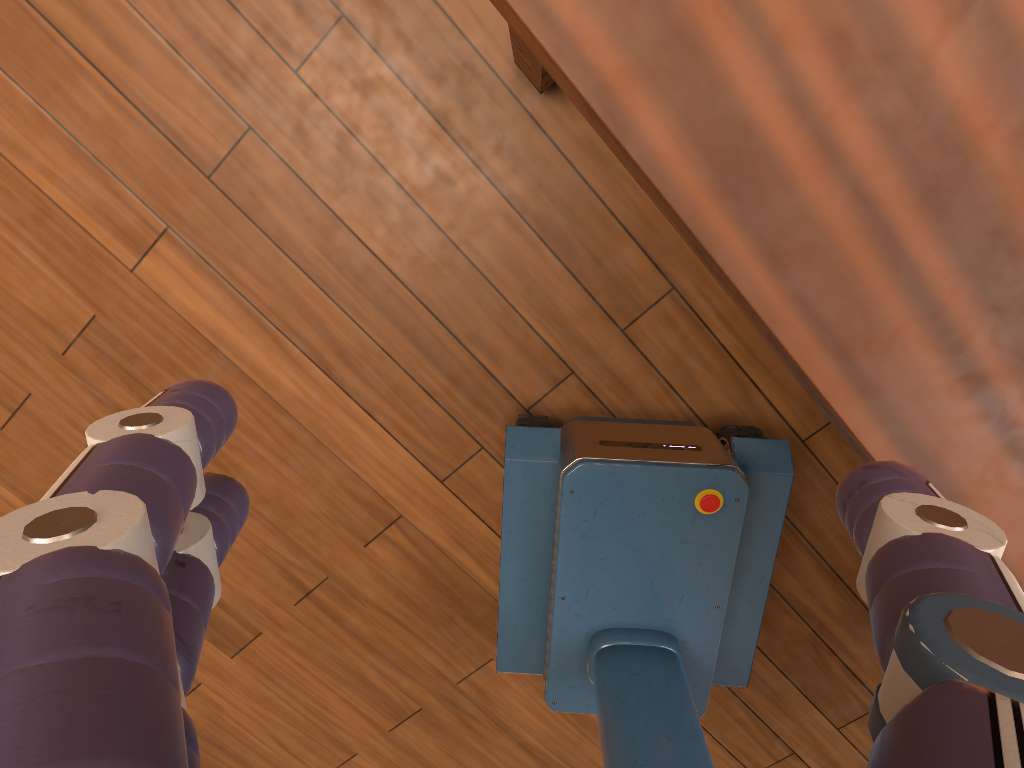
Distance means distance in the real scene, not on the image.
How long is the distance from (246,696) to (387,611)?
0.499m

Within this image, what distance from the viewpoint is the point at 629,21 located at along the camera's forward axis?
12.60 inches

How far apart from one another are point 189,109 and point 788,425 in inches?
52.05

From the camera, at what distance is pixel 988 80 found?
1.059 feet

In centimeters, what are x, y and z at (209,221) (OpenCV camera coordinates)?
(-58.8, -31.6, 109.4)

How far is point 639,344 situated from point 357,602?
0.923 metres

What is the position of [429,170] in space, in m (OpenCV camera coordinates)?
(-0.154, -0.397, 1.047)

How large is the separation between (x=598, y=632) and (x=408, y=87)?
3.443 feet

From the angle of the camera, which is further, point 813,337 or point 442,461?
point 442,461

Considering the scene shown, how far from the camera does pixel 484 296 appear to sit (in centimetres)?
112.2

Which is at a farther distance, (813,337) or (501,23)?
(501,23)

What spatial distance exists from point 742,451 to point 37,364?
1460 millimetres

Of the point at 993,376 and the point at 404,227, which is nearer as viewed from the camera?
the point at 993,376

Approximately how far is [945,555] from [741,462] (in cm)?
100.0

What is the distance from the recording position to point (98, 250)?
1.121m

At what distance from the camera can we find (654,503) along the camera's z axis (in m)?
0.961

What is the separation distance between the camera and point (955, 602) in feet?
0.251

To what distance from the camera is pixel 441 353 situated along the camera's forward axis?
45.85 inches

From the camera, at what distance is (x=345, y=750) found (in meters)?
1.558

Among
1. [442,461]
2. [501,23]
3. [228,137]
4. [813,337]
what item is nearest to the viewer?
[813,337]

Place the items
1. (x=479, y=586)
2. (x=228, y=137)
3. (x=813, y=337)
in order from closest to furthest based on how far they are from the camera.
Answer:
(x=813, y=337), (x=228, y=137), (x=479, y=586)

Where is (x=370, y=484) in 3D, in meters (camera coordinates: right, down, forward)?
(-0.320, 0.228, 1.274)

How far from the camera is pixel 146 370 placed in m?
1.203
